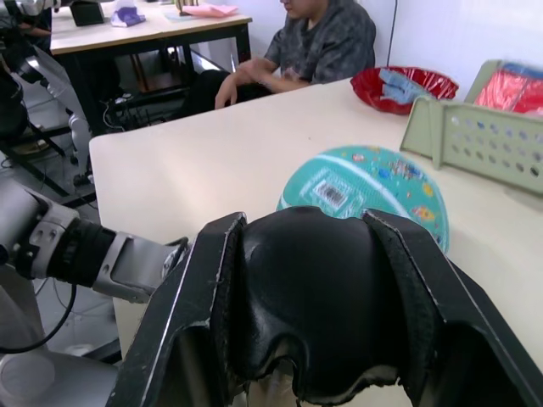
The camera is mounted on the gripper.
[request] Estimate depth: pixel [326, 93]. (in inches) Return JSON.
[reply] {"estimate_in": 34.2}
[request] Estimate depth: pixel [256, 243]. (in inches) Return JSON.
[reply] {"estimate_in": 3.0}
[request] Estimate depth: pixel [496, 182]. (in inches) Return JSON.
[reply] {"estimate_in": 20.9}
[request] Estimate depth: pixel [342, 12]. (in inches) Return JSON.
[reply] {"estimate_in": 44.6}
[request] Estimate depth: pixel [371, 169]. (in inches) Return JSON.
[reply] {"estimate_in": 11.8}
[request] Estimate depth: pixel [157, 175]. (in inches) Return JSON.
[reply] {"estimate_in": 23.6}
